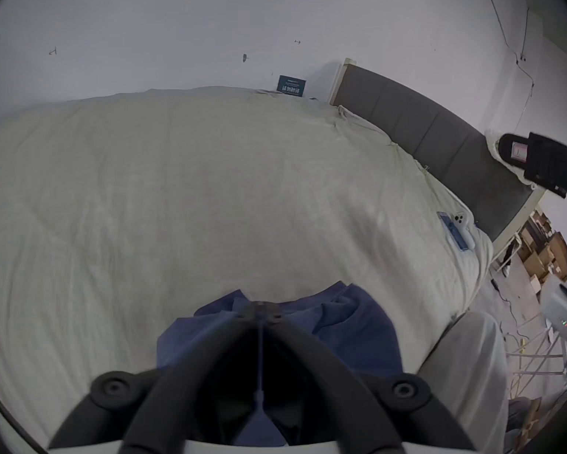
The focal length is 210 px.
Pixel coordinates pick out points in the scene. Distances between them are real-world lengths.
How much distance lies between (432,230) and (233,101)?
80.7 cm

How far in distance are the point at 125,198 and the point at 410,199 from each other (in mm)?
680

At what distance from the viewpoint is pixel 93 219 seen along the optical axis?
0.719 ft

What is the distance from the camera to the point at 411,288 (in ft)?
1.091

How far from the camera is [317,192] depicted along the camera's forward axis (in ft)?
1.387

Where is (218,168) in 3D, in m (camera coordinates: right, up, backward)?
(-0.125, 0.114, -0.380)

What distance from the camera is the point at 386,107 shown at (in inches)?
31.82

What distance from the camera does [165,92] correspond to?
25.87 inches

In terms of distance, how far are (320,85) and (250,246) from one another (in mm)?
1220

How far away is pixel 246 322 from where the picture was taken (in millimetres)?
86

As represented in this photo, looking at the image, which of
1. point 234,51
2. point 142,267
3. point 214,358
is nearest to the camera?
point 214,358

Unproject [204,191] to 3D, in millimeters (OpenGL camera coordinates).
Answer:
(-131, 58, -329)

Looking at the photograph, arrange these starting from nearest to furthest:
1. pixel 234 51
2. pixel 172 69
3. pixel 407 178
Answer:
pixel 407 178
pixel 172 69
pixel 234 51

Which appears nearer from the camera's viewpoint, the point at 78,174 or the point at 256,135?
the point at 78,174

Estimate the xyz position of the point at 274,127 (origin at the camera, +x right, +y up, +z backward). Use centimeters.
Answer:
(-2.4, 30.5, -59.1)

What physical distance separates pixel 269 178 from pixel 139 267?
11.17 inches

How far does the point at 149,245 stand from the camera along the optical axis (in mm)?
234

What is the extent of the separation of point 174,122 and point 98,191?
0.315 meters

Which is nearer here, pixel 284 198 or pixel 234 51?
pixel 284 198

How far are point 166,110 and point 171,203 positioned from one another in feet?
1.441

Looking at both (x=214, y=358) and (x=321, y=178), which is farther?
(x=321, y=178)

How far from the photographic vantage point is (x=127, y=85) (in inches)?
24.29

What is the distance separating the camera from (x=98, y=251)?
198 millimetres
